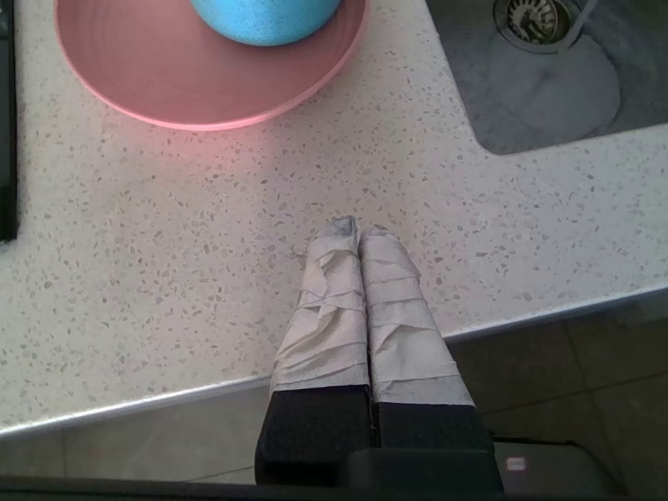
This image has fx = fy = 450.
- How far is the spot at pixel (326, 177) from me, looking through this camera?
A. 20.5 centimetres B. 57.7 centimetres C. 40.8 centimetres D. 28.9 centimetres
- D
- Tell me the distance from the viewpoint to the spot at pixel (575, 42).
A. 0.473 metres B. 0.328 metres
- B
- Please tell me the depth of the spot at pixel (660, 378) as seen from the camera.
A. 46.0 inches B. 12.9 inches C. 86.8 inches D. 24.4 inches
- A
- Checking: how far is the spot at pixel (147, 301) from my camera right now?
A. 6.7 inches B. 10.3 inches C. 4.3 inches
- B
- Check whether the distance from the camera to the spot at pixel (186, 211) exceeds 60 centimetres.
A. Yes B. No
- B
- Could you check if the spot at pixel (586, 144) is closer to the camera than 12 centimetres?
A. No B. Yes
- A
